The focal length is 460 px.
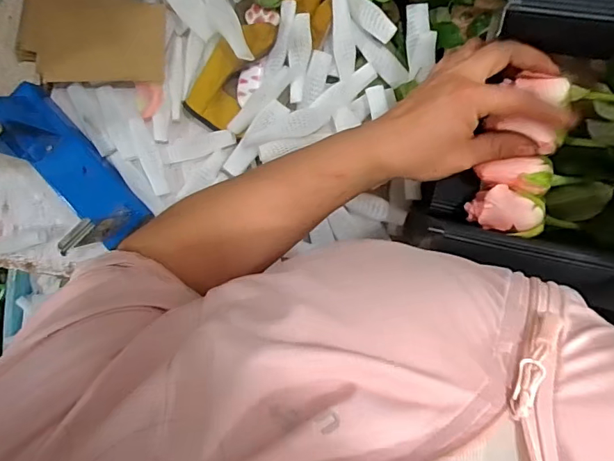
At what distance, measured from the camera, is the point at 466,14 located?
1.471ft

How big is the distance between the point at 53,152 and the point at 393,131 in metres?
0.379

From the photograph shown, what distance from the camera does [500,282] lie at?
0.236 m

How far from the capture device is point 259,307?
212 millimetres

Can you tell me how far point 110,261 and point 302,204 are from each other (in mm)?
135

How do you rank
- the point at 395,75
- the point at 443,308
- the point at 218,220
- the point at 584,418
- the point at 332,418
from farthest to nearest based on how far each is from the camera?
the point at 395,75 > the point at 218,220 > the point at 443,308 > the point at 584,418 > the point at 332,418

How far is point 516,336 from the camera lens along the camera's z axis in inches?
8.13

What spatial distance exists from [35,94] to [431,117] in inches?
17.15

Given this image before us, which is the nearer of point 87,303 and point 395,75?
point 87,303

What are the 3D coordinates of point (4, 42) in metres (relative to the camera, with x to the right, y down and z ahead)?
(-0.367, -0.229, 0.515)

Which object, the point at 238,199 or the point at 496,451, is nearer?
the point at 496,451

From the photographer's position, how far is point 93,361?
187 mm

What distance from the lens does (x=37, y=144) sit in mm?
485

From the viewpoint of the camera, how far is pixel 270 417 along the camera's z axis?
165 mm

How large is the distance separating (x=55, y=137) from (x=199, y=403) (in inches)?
16.90

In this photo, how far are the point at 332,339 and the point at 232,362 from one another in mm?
43

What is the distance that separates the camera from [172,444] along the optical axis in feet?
0.508

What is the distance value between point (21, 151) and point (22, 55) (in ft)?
0.391

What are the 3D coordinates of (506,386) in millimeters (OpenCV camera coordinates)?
(77, 60, 189)

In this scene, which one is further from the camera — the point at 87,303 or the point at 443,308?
the point at 87,303

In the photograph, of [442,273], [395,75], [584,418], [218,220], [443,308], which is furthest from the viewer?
[395,75]

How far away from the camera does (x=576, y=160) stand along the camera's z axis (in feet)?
1.141

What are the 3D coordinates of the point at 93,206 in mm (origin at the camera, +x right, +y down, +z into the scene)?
(-239, -27, 494)
